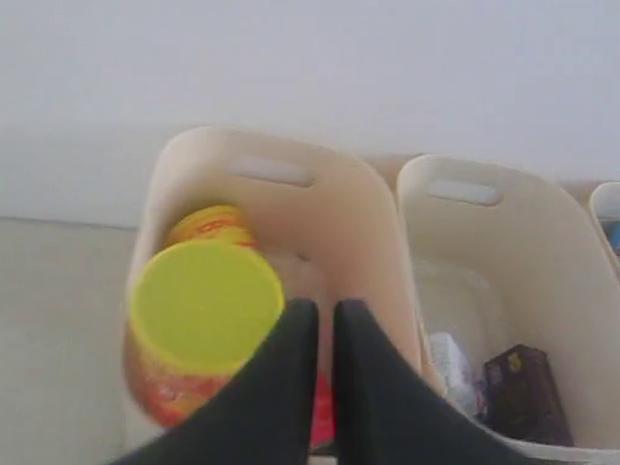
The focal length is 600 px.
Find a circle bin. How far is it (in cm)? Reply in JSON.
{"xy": [500, 225], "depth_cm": 57.1}
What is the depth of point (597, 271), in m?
0.499
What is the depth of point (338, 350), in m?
0.094
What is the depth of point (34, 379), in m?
0.449
